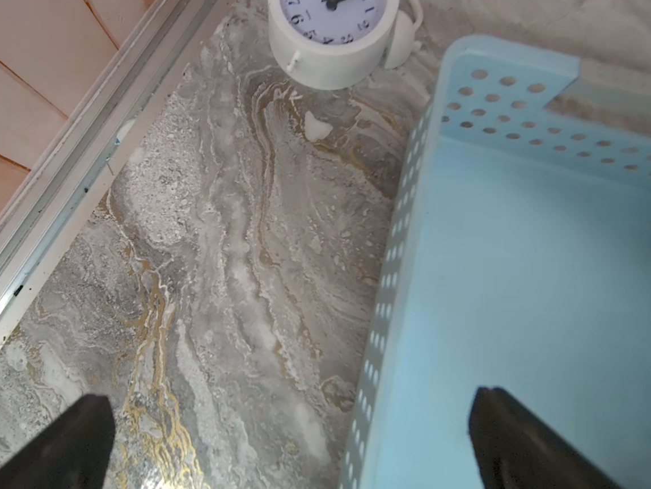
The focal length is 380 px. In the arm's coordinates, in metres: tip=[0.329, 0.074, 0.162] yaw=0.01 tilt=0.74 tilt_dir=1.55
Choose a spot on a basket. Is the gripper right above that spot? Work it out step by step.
Basket: at (613, 273)
Spot straight below the gripper: (286, 342)
Gap right in the picture ≈ 0.208 m
Gap up in the picture ≈ 0.038 m
Picture right, in the arm's axes = (cos(yaw), sin(yaw)) = (cos(0.01), sin(0.01)) = (1.000, 0.010)
Picture up, in the arm's axes = (-sin(yaw), cos(yaw)) = (-0.010, 1.000)
Move = gap right × picture right + gap up × picture up = 0.208 × (1.000, 0.010) + 0.038 × (-0.010, 1.000) = (0.208, 0.040) m
Goal = tip + move = (0.329, 0.074) + (0.208, 0.040) = (0.537, 0.114) m
Distance to move = √(0.208² + 0.040²) = 0.212 m
Lined up (within 0.02 m)? 0.212 ≥ 0.02, so no
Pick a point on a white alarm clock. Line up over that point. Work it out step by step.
White alarm clock: at (341, 29)
Spot straight below the gripper: (286, 342)
Gap right in the picture ≈ 0.034 m
Gap up in the picture ≈ 0.179 m
Picture right, in the arm's axes = (cos(yaw), sin(yaw)) = (cos(0.01), sin(0.01)) = (1.000, 0.010)
Picture up, in the arm's axes = (-sin(yaw), cos(yaw)) = (-0.010, 1.000)
Move = gap right × picture right + gap up × picture up = 0.034 × (1.000, 0.010) + 0.179 × (-0.010, 1.000) = (0.032, 0.179) m
Goal = tip + move = (0.329, 0.074) + (0.032, 0.179) = (0.361, 0.253) m
Distance to move = √(0.032² + 0.179²) = 0.182 m
Lined up before moving (within 0.02 m)? 0.182 ≥ 0.02, so no
